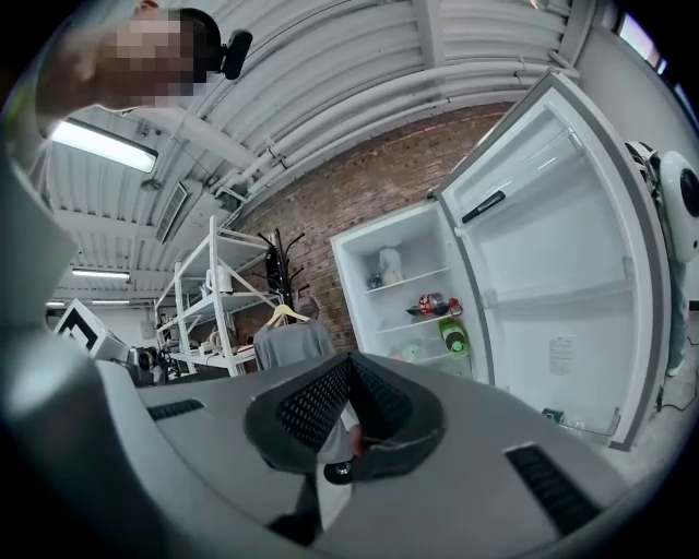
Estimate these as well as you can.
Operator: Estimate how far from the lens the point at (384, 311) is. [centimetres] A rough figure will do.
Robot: 103 cm.
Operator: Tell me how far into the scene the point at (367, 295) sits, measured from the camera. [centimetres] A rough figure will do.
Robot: 82 cm.
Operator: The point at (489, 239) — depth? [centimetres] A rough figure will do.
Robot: 35 cm.
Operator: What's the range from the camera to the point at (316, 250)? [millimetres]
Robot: 1407 mm.
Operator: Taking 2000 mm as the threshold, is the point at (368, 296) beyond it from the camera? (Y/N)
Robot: N.
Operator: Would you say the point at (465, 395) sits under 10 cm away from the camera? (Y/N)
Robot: Y.
